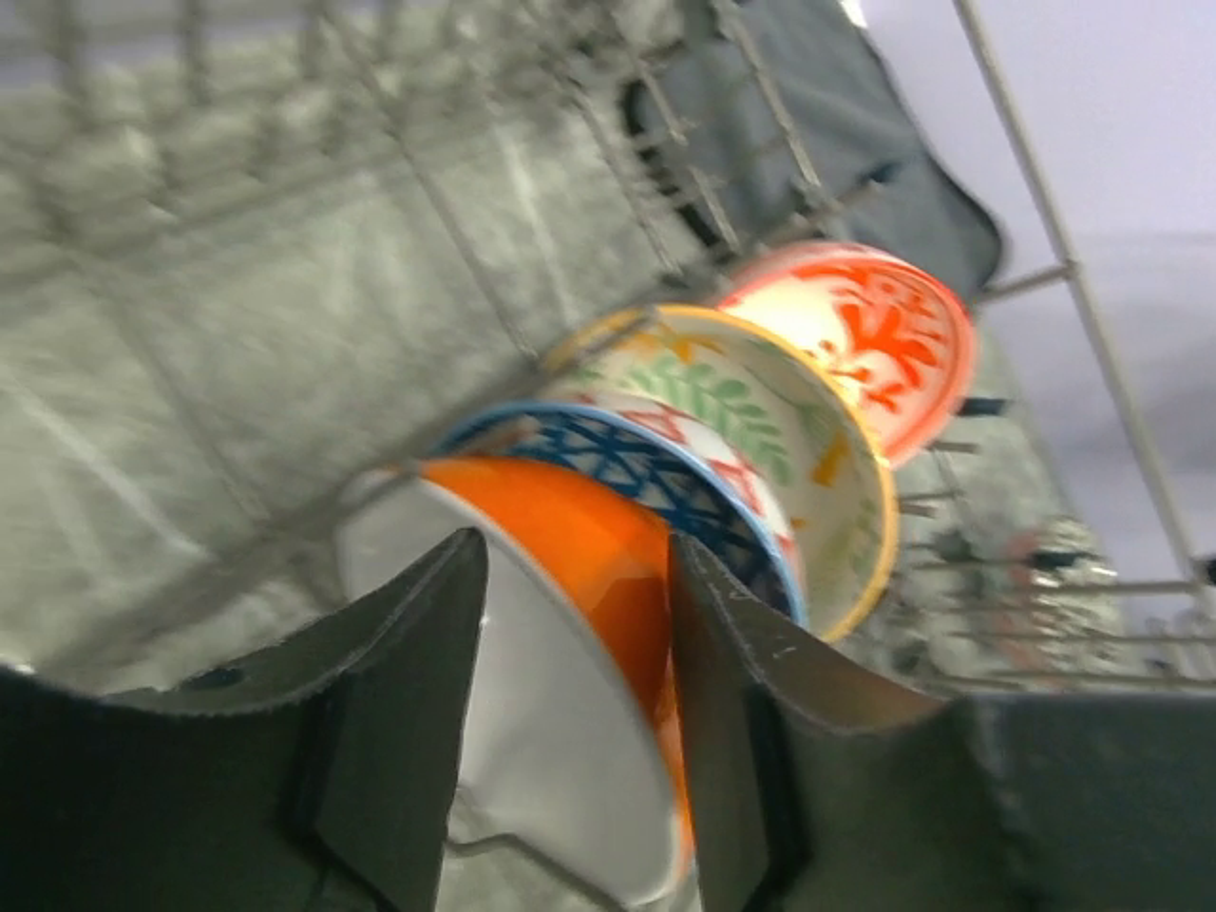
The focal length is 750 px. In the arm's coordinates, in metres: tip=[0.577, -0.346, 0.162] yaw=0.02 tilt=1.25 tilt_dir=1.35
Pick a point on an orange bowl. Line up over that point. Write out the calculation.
Orange bowl: pixel (601, 546)
Where the gripper would land: (575, 549)
Gap right in the image ≈ 0.006 m
Gap up in the image ≈ 0.002 m
Image right, in the arm's axes = (cos(yaw), sin(yaw)) = (cos(0.02), sin(0.02)) = (1.000, 0.020)
Image up, in the arm's axes = (-sin(yaw), cos(yaw)) = (-0.020, 1.000)
Move = gap right × image right + gap up × image up = 0.006 × (1.000, 0.020) + 0.002 × (-0.020, 1.000) = (0.006, 0.002) m
New position = tip + move = (0.577, -0.346) + (0.006, 0.002) = (0.583, -0.344) m
Distance to move = √(0.006² + 0.002²) = 0.006 m
Lined up before the move (within 0.02 m)? 0.006 < 0.02, so yes
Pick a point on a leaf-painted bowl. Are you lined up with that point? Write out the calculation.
Leaf-painted bowl: pixel (707, 361)
Where the gripper would land: (575, 549)
Gap right in the image ≈ 0.067 m
Gap up in the image ≈ 0.071 m
Image right, in the arm's axes = (cos(yaw), sin(yaw)) = (cos(0.02), sin(0.02)) = (1.000, 0.020)
Image up, in the arm's axes = (-sin(yaw), cos(yaw)) = (-0.020, 1.000)
Move = gap right × image right + gap up × image up = 0.067 × (1.000, 0.020) + 0.071 × (-0.020, 1.000) = (0.066, 0.072) m
New position = tip + move = (0.577, -0.346) + (0.066, 0.072) = (0.643, -0.274) m
Distance to move = √(0.066² + 0.072²) = 0.098 m
Lined up (within 0.02 m)? 0.098 ≥ 0.02, so no
